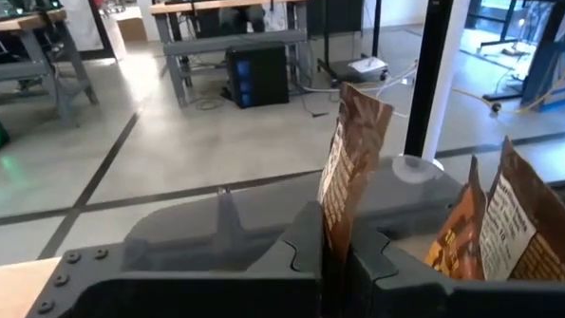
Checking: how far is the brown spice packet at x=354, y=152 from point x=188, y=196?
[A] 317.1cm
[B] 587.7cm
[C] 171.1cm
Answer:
[C]
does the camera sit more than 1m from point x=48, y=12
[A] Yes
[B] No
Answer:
[A]
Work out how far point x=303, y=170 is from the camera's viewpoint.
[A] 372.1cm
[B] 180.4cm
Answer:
[B]
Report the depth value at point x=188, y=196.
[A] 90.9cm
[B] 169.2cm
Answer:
[B]
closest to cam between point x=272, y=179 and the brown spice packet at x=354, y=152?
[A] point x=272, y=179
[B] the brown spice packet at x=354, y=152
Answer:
[B]
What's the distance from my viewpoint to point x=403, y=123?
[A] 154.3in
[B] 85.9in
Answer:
[B]
